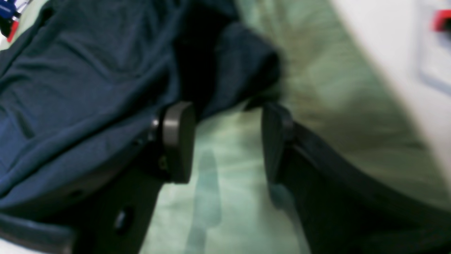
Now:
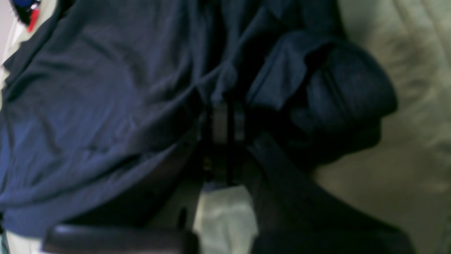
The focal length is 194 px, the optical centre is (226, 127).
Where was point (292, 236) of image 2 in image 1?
on the gripper
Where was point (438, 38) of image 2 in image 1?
[282, 38]
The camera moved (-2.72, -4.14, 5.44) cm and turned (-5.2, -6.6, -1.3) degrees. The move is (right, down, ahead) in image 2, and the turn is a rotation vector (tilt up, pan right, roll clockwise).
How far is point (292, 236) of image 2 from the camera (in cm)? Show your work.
In image 1: it moves with the camera, so can't triangulate
Estimated depth ≈ 3.9 cm
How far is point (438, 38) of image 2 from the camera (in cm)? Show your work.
In image 1: (282, 38)
Lens distortion: too large to triangulate
Estimated depth ≈ 7.7 cm
